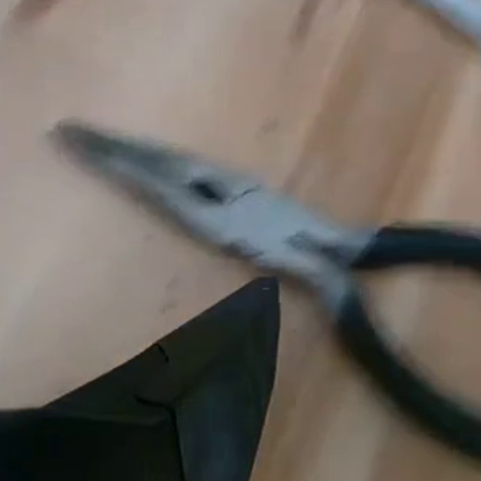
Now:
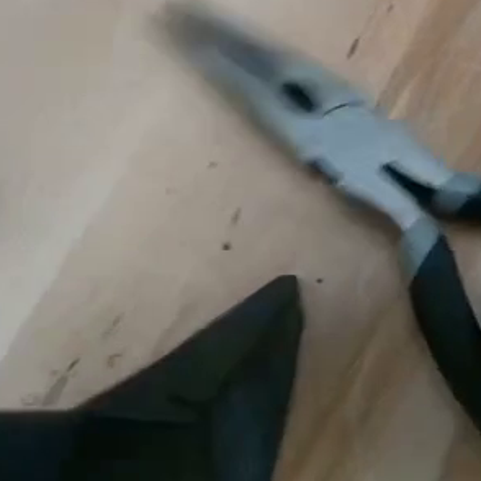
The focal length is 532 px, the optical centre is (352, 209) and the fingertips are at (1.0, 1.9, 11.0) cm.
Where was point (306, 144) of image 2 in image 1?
[221, 230]
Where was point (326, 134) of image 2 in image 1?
[237, 219]
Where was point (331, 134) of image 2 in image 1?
[242, 218]
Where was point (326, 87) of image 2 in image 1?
[227, 181]
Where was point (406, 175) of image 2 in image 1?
[312, 241]
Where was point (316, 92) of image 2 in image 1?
[219, 186]
